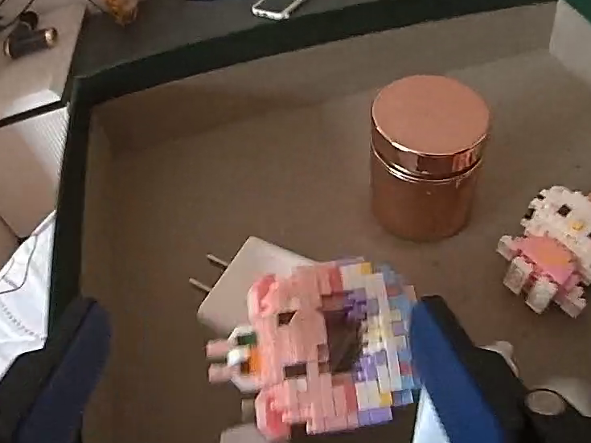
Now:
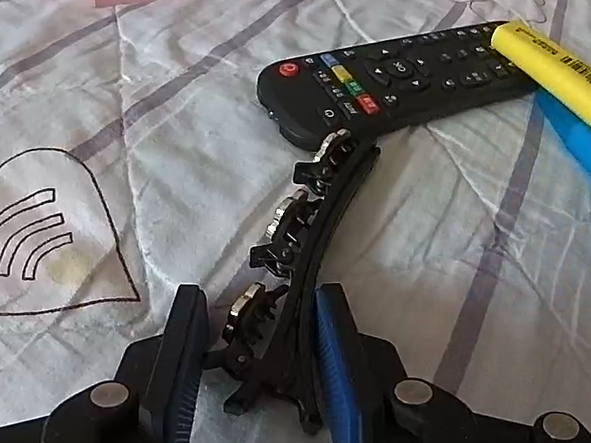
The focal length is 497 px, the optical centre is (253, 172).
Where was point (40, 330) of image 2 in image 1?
out of view
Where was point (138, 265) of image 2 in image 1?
out of view
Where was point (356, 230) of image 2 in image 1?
out of view
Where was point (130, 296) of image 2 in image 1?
out of view
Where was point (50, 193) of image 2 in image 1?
out of view
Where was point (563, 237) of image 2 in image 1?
out of view
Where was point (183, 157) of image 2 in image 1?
out of view
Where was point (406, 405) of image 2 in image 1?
on the gripper
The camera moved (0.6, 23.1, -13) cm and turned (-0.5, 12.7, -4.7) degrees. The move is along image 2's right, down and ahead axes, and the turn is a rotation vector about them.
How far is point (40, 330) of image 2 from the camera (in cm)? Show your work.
Match in image 1: out of view, so can't triangulate
Depth by eye ≈ 11.3 cm
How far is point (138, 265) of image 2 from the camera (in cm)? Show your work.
Match in image 1: out of view, so can't triangulate
Depth by eye ≈ 12.8 cm
